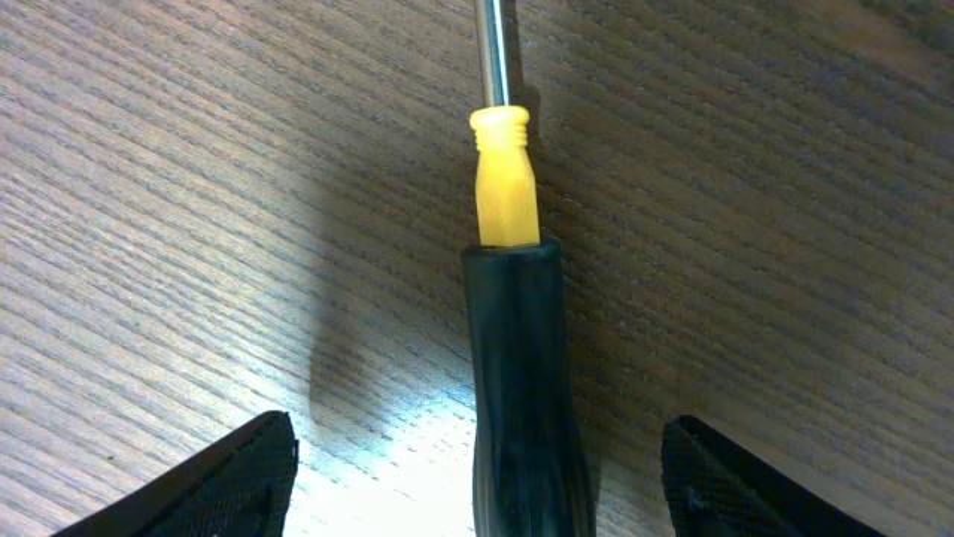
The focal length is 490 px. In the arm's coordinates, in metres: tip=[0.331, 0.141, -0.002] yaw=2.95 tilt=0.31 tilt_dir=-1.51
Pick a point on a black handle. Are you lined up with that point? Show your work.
Black handle: pixel (531, 479)
Going straight down, the gripper lands at: (475, 440)
Offset right in the picture: about 0.012 m
Offset up in the picture: about -0.003 m
Picture right, in the arm's axes = (cos(yaw), sin(yaw)) = (cos(2.95), sin(2.95)) = (-0.982, 0.190)
Picture up, in the arm's axes = (-sin(yaw), cos(yaw)) = (-0.190, -0.982)
Move = offset right * picture right + offset up * picture up = 0.012 * (-0.982, 0.190) + (-0.003) * (-0.190, -0.982) = (-0.011, 0.005) m
New position = tip + move = (0.331, 0.141) + (-0.011, 0.005) = (0.320, 0.146) m
Distance to move = sqrt((-0.011)^2 + 0.005^2) = 0.012 m
Lined up (within 0.02 m)? 0.012 < 0.02, so yes
